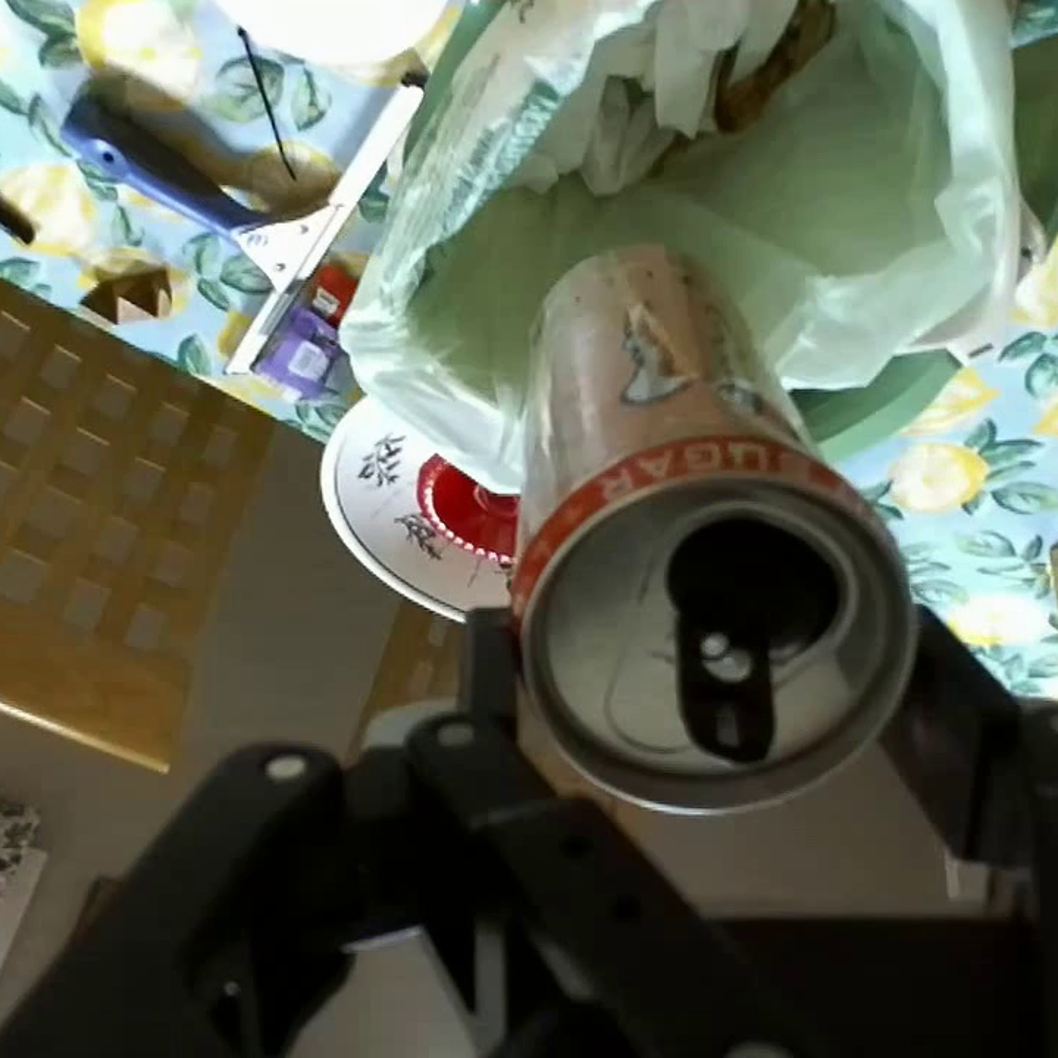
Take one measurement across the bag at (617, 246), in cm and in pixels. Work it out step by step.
True size ~ 24.7 cm
Opposite edges: (379, 246), (1016, 246)
Apparent size = 1016 - 379 = 637 px
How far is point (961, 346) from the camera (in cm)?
42.7
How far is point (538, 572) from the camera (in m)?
0.147
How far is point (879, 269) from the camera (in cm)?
42.0
